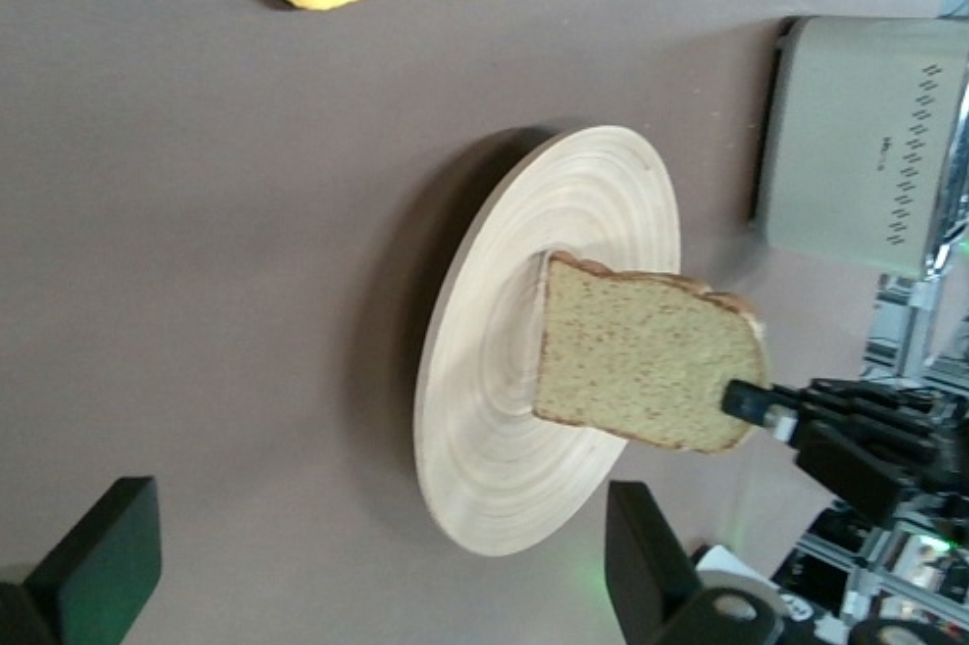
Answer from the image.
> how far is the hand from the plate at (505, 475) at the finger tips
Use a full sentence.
The straight-line distance between the gripper tips and the plate is 15.0 in.
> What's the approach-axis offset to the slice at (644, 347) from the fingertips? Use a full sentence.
Measured along the approach axis, the fingertips are short of the slice at (644, 347) by 12.7 in.
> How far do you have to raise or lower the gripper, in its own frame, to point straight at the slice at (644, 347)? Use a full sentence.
The gripper's vertical error to the slice at (644, 347), expressed in its own frame, is 1.5 in down.
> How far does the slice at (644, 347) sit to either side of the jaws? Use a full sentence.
Measured sideways from the fingers, the position of the slice at (644, 347) is 5.8 in to the right.
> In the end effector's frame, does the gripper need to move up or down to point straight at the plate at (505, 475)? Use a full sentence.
In the gripper's own frame, pointing straight at the plate at (505, 475) requires the gripper to move down.
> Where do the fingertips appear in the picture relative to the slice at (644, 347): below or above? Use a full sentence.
The fingertips appear below the slice at (644, 347) in the picture.
